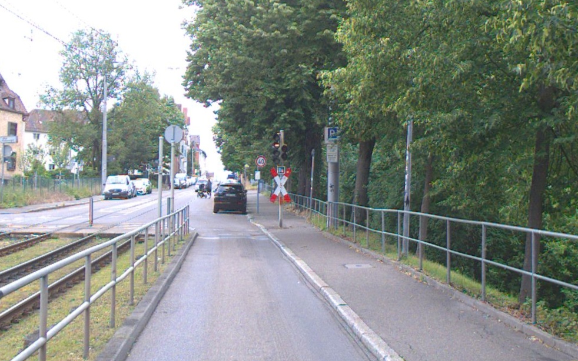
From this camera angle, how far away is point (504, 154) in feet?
42.5

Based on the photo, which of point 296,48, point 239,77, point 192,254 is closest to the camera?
point 192,254

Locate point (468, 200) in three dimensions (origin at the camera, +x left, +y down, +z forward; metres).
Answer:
(-3.84, 0.40, 20.44)

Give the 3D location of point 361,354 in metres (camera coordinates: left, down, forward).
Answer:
(-0.69, 1.60, 9.20)

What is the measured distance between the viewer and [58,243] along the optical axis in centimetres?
2981

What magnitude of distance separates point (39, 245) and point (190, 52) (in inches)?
820

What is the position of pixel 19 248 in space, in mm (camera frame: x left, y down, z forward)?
(7816, 1876, 27255)

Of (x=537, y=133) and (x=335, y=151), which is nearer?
(x=537, y=133)

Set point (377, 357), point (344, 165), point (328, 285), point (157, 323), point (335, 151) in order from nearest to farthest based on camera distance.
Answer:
point (377, 357), point (157, 323), point (328, 285), point (335, 151), point (344, 165)

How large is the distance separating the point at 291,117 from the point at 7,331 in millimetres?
28415

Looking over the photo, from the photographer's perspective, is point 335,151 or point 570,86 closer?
point 570,86

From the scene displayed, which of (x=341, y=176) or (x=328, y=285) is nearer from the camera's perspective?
(x=328, y=285)

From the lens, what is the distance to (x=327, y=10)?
25.2 metres

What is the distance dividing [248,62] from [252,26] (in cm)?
119

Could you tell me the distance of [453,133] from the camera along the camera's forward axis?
13051 millimetres

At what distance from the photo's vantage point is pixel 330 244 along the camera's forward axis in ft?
80.3

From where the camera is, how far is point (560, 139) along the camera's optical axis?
1226cm

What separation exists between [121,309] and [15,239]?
21.4 metres

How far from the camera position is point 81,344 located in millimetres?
9028

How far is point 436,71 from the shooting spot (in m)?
13.2

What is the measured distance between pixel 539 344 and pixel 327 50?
19226mm

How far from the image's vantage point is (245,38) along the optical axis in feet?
84.9

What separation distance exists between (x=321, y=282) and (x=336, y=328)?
13.4ft
